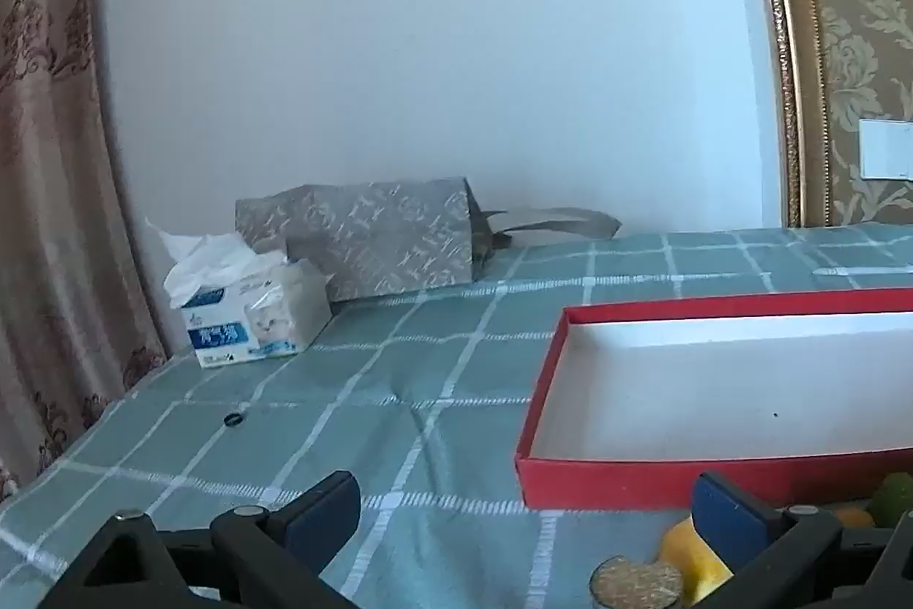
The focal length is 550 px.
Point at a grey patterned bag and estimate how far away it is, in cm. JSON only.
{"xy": [376, 236], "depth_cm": 57.6}
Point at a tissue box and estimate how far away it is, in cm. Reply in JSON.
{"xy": [270, 312], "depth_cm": 47.3}
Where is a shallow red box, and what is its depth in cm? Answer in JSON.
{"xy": [802, 395], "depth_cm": 31.7}
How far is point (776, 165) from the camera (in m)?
0.703
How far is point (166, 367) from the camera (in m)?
0.516
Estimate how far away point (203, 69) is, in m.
0.795
